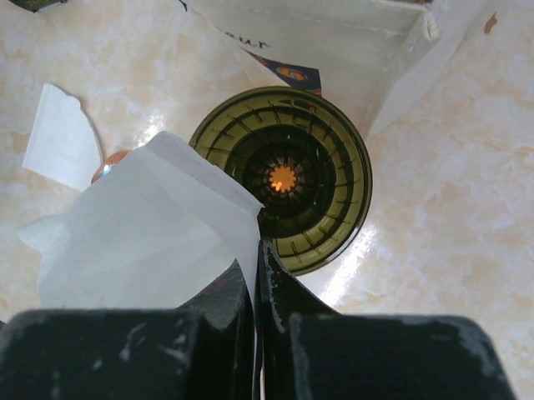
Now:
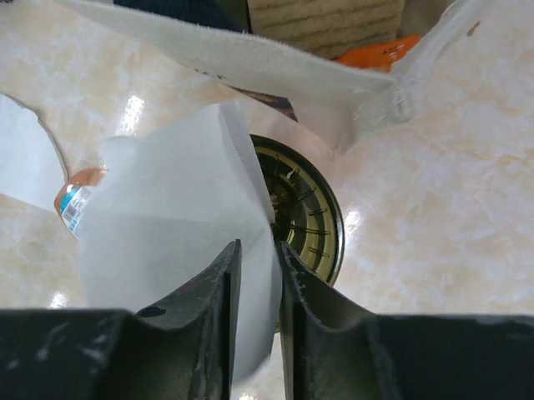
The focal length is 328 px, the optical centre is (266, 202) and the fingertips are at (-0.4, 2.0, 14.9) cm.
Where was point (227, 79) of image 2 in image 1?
[267, 47]
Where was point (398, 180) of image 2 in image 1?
[417, 169]
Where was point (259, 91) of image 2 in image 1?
[293, 62]
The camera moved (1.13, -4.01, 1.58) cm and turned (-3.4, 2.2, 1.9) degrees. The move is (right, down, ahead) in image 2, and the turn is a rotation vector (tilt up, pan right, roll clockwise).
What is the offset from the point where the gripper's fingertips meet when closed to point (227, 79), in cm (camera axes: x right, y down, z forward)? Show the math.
Match in image 1: (267, 47)
Lens distortion: small
With the camera's turn undone = (267, 47) rotated by (3.4, -2.2, -1.9) degrees = (249, 23)
Shift in y = 23 - 79 = -56 px
Pixels from centre = 23 - 202 = -179 px
Depth = (focal length × move down - pixels from centre × move ahead) / shift = (328 × (-4.01) - (-179) × 1.58) / (-56) = (-1315.28 - (-282.82)) / (-56) = -1032.46 / (-56) = 18.4 cm
Right of the camera = (x - centre x) × depth / focal length = (227 - 266) × 18.4 / 328 = -2.2 cm
Down from the camera = (y - centre y) × depth / focal length = (79 - 202) × 18.4 / 328 = -6.9 cm
From the fingertips = (right, down, depth) - fingertips = (-2.2, -6.9, 18.4) - (-0.4, 2.0, 14.9) = (-1.8, -8.9, 3.5) cm
Between the fingers? no
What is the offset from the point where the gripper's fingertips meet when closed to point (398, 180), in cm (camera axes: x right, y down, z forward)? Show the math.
Match in image 1: (417, 169)
Lens distortion: small
With the camera's turn undone = (417, 169) rotated by (3.4, -2.2, -1.9) degrees = (402, 145)
Shift in y = 145 - 180 = -35 px
Pixels from centre = 145 - 202 = -57 px
Depth = (focal length × move down - pixels from centre × move ahead) / shift = (328 × (-4.01) - (-57) × 1.58) / (-35) = (-1315.28 - (-90.06)) / (-35) = -1225.22 / (-35) = 35.0 cm
Right of the camera = (x - centre x) × depth / focal length = (398 - 266) × 35.0 / 328 = 14.1 cm
Down from the camera = (y - centre y) × depth / focal length = (180 - 202) × 35.0 / 328 = -2.3 cm
From the fingertips = (right, down, depth) - fingertips = (14.1, -2.3, 35.0) - (-0.4, 2.0, 14.9) = (14.5, -4.3, 20.1) cm
Between the fingers? no
